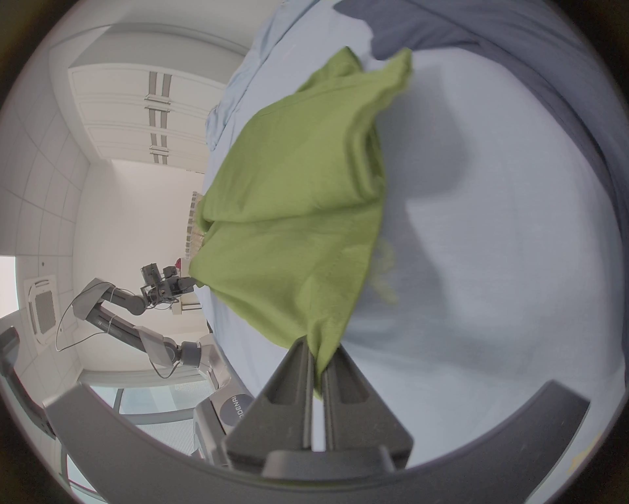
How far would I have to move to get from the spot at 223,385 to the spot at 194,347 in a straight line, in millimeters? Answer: roughly 192mm
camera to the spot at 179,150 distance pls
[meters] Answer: roughly 1.431m
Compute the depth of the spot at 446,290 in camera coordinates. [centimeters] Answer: roughly 6.3cm
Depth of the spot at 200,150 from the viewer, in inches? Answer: roughly 59.8in
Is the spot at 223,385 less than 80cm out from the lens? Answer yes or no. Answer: yes
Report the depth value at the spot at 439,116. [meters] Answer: roughly 0.059m
